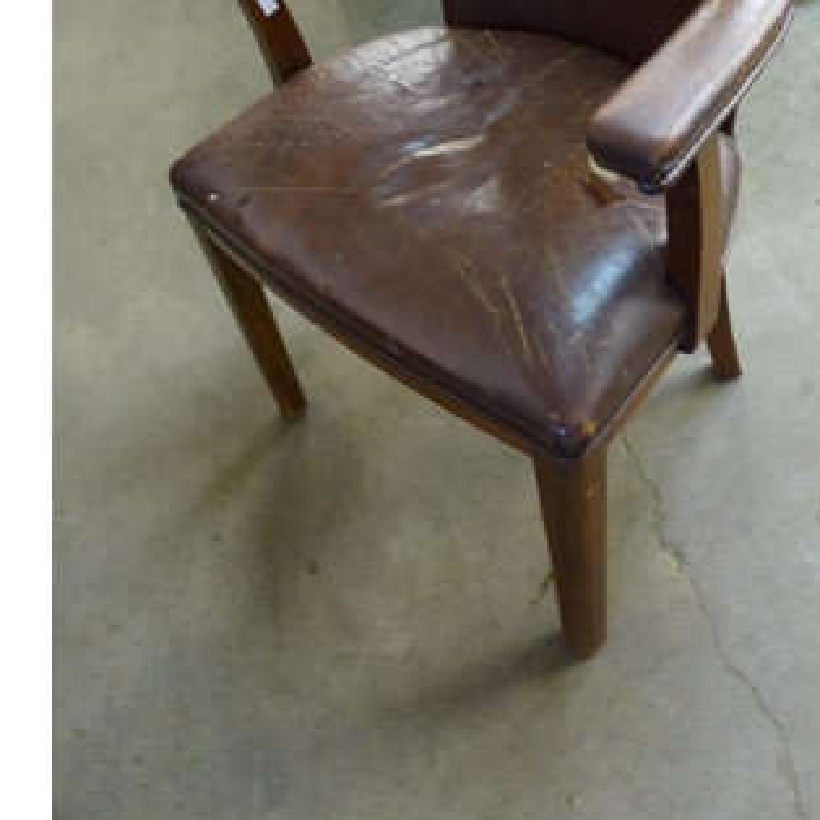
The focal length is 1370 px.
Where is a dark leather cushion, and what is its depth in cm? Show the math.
Location: (454, 222)
Endpoints: (256, 108), (672, 347)
Apparent size = sqrt((672 - 256)^2 + (347 - 108)^2) = 480 px
True size: about 48.0 cm
Distance from the camera = focal length * true size / apparent size = 1370 * 48.0 / 480 = 137.0 cm
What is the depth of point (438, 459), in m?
1.752
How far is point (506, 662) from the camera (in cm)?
155.3
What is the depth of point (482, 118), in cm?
148.3
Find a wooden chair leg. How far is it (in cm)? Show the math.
Location: (576, 545)
Endpoints: (571, 462), (587, 654)
Apparent size = sqrt((587 - 571)^2 + (654 - 462)^2) = 193 px
True size: about 19.0 cm
Distance from the camera = focal length * true size / apparent size = 1370 * 19.0 / 193 = 134.9 cm
